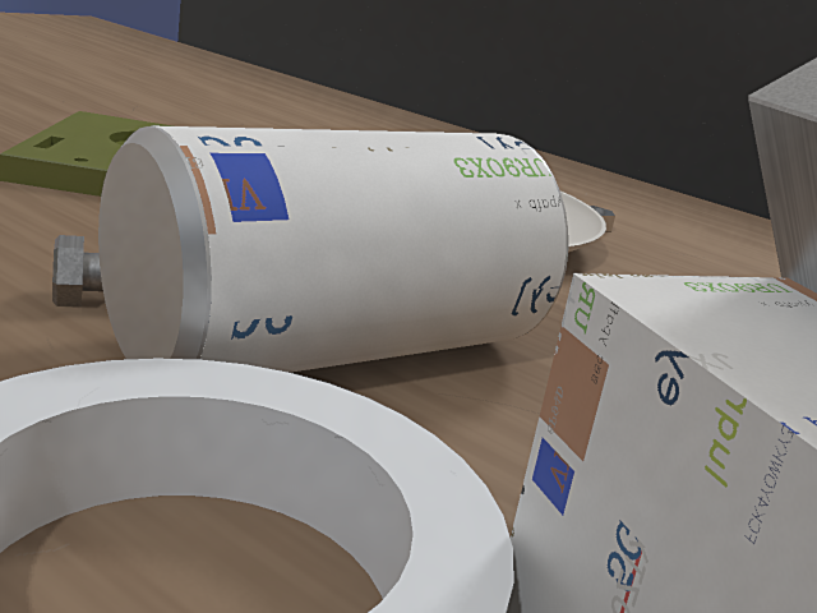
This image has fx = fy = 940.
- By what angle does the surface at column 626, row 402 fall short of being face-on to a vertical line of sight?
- 90°
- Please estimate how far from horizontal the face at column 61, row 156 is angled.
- 1°
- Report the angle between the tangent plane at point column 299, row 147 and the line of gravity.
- 74°
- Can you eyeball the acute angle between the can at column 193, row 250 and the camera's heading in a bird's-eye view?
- 51°
